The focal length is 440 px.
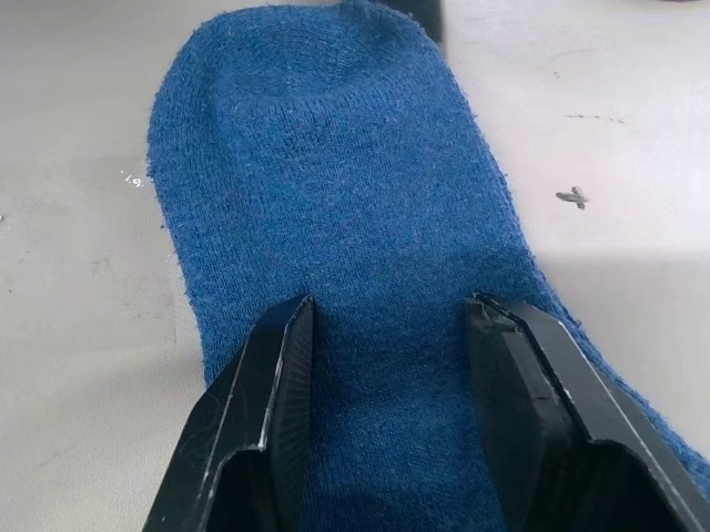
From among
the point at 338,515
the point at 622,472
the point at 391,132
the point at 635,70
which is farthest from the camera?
the point at 635,70

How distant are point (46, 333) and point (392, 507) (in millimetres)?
85

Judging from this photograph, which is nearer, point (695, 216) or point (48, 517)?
point (48, 517)

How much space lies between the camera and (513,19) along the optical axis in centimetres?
14.7

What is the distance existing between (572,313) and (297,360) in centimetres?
6.7

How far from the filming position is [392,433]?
8.8 cm

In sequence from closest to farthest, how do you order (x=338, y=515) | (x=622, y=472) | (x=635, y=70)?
(x=622, y=472) → (x=338, y=515) → (x=635, y=70)

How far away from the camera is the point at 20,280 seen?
0.340ft

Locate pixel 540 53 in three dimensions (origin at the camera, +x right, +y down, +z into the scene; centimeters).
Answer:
(6.2, -6.9, 14.0)

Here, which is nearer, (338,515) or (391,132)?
(338,515)

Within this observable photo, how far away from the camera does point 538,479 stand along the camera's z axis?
0.198ft

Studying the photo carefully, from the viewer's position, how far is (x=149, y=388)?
0.093 metres

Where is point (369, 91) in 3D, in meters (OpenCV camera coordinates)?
(0.005, -0.045, 0.110)

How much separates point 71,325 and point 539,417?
0.099m

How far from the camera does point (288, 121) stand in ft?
0.353

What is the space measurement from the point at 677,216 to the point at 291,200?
0.333 ft

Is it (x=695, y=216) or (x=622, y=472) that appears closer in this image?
(x=622, y=472)

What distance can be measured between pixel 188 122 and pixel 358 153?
4.3 cm

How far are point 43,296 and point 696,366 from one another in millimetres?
151

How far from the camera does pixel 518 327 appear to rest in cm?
7.5

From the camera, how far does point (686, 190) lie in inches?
4.66

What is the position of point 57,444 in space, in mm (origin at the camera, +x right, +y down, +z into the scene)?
(-60, 37, 88)

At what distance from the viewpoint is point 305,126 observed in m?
0.107
